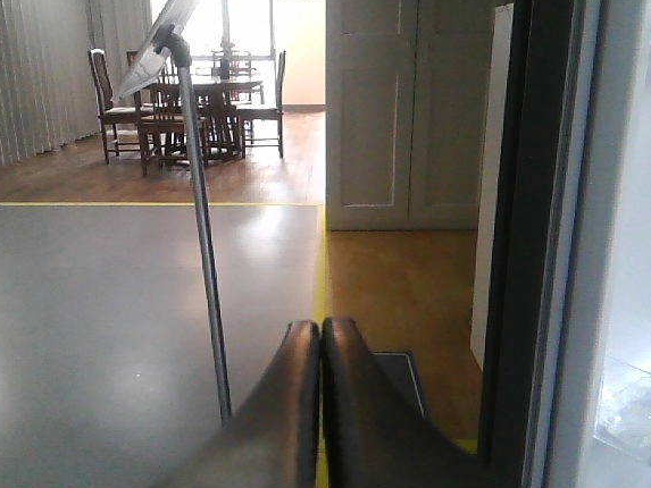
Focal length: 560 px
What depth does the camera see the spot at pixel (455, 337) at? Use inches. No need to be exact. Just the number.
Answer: 86
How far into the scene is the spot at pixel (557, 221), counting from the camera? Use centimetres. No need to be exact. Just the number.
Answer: 49
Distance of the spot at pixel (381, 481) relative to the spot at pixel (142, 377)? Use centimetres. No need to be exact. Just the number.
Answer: 201
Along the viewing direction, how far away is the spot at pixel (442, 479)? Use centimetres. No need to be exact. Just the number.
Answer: 6
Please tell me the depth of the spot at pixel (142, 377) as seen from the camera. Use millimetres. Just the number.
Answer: 1928
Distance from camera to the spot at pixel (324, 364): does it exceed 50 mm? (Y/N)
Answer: Y
